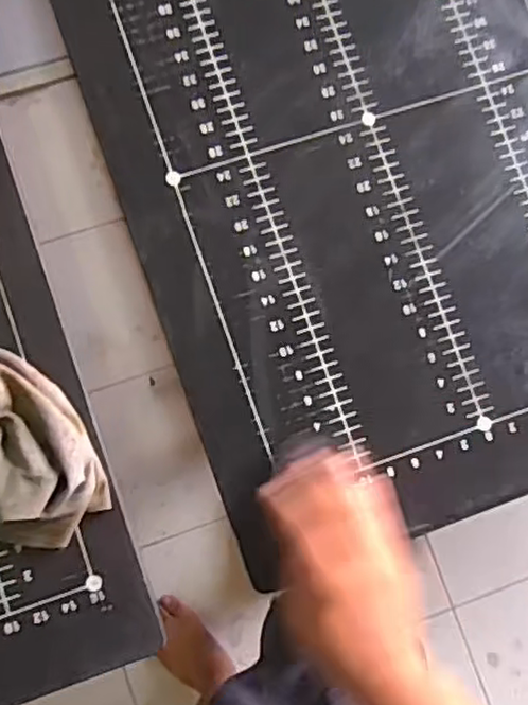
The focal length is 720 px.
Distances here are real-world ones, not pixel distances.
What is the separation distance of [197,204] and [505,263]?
0.241m

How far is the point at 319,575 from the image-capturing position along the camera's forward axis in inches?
18.36

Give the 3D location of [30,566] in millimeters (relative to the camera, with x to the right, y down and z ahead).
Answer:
(-161, 147, 480)

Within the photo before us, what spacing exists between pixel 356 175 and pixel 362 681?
0.360 meters

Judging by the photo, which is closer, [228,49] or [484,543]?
[228,49]

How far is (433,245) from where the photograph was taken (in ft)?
1.829

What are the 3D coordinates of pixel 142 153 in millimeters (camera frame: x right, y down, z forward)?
(-92, -149, 538)

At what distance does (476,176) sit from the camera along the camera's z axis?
570 millimetres

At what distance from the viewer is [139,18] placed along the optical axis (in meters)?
0.554

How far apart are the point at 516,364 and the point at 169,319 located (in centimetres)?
26.6

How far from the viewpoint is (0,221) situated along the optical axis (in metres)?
0.512

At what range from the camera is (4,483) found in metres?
0.439

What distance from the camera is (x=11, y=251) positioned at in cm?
51.0

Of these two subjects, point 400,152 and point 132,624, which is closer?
point 132,624

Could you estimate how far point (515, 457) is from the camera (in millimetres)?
542

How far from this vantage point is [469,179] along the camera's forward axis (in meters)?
0.569

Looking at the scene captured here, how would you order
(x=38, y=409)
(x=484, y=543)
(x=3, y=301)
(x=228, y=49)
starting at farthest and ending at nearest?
(x=484, y=543)
(x=228, y=49)
(x=3, y=301)
(x=38, y=409)

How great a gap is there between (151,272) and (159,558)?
36.60 inches

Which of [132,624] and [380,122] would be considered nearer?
[132,624]

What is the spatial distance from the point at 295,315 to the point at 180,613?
3.128ft

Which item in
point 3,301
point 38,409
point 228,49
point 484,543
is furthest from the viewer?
point 484,543

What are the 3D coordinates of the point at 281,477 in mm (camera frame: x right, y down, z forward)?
(12, 88, 501)

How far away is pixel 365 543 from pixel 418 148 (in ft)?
0.994
